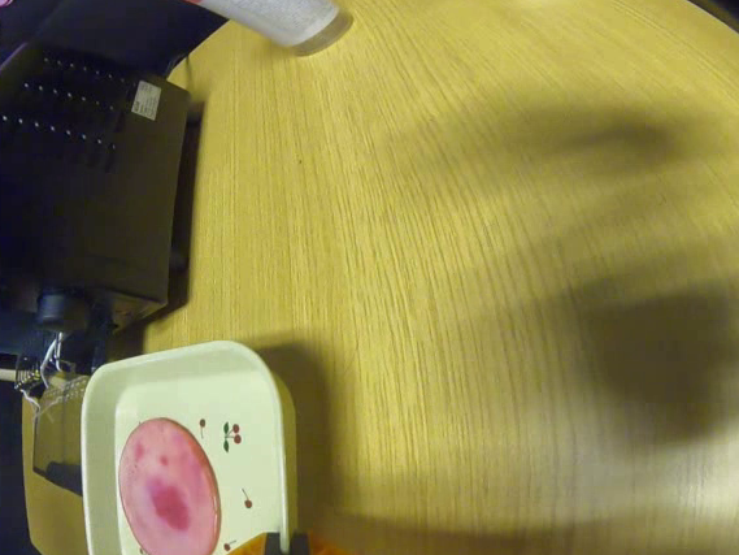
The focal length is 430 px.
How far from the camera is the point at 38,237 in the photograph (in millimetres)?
188

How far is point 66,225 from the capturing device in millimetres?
206

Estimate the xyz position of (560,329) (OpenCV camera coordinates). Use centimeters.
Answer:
(6.2, 1.6, 12.8)

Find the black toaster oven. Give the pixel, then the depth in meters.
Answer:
(51,196), 0.202 meters

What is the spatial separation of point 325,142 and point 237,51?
0.770 feet

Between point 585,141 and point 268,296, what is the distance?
6.81 inches

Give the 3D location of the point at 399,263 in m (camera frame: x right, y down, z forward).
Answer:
(0.012, -0.007, 0.174)

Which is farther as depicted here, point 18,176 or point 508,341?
point 18,176

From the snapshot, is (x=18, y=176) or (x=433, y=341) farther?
(x=18, y=176)

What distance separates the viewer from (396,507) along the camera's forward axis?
0.455ft

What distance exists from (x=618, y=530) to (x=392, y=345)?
0.376 ft

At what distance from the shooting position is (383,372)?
163mm

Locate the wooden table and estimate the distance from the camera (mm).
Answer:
(543,273), 137 mm

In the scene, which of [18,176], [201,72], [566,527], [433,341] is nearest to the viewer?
[566,527]

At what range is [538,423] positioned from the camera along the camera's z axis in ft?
0.399

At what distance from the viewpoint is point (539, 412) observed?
0.123 metres

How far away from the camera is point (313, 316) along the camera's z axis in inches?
7.64

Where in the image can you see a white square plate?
(233, 384)

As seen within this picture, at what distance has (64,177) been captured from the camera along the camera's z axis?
0.212 m

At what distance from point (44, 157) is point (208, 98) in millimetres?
182
